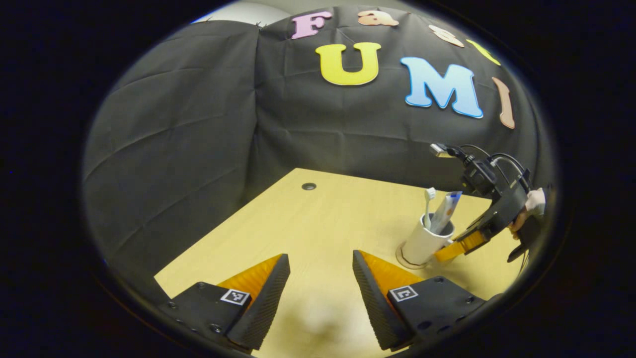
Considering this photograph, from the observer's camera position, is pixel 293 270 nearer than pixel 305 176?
Yes

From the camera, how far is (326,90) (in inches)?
26.79

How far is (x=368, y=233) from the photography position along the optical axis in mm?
405

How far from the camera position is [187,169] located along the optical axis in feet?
2.001

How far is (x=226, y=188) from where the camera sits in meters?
0.887

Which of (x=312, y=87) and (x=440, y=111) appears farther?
(x=312, y=87)

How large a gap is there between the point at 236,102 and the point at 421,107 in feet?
3.277

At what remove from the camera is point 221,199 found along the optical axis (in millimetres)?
869

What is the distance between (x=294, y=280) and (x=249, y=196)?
0.936 meters

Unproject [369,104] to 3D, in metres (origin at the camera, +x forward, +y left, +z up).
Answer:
(0.640, -0.243, 0.432)

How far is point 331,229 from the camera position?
0.433 meters

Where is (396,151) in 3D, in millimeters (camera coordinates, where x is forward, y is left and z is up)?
(684, -377, 183)

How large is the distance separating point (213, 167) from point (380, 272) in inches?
37.28

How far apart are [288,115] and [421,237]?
882 mm

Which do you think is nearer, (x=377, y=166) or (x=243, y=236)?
(x=243, y=236)

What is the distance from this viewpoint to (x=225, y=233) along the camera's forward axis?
0.416 metres

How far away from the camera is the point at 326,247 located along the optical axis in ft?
1.219
